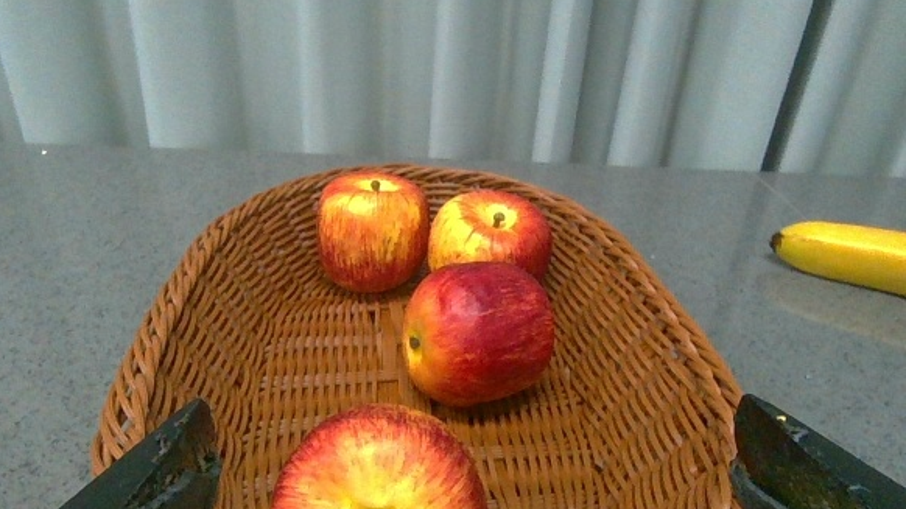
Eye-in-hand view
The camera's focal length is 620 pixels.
**Question:** how far do the fingers have to go forward to get to the banana
In m, please.
**Answer:** 0.300m

**Question:** In which lateral direction, left or right, does the banana sit relative to the gripper?
**Answer:** right

